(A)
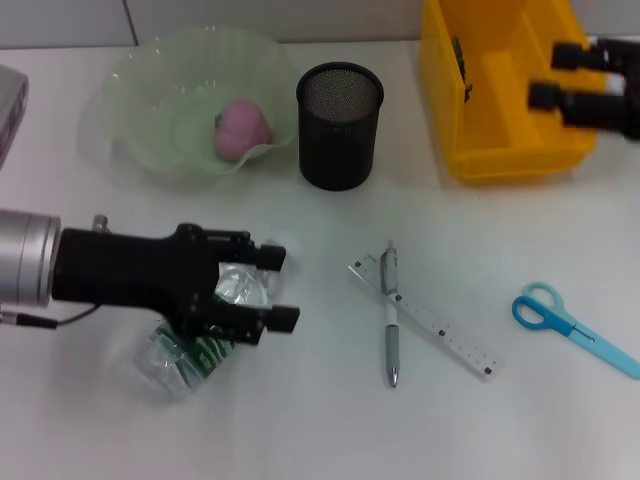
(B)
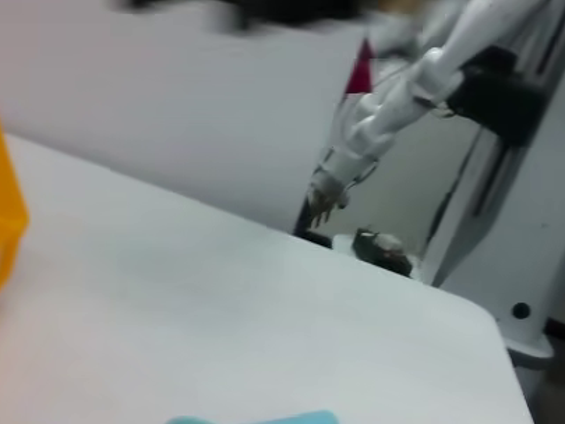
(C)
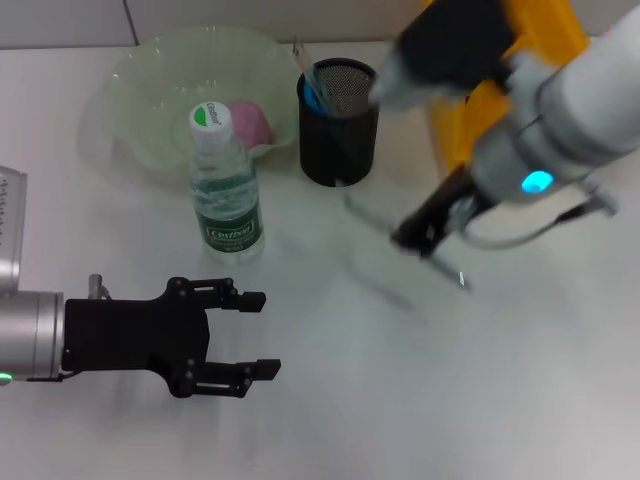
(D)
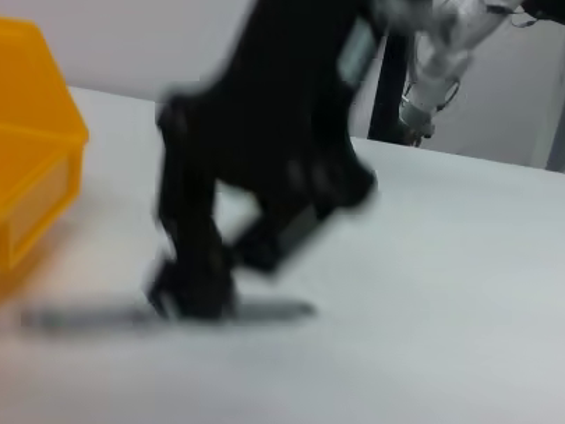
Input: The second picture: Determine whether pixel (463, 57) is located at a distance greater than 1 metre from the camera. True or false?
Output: True
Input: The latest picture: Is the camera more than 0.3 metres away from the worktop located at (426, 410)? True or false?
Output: True
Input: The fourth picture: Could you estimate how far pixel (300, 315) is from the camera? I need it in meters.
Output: 0.46 metres
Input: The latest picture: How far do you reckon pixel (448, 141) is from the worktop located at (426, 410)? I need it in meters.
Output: 2.18 metres
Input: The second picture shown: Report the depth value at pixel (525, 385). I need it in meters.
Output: 2.07 metres
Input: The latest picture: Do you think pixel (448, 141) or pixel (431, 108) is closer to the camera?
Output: Pixel (431, 108)
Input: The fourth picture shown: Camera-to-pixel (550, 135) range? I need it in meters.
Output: 2.07 metres
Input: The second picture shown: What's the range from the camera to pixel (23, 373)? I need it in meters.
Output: 0.46 metres
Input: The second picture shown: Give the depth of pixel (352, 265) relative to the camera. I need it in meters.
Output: 0.78 metres
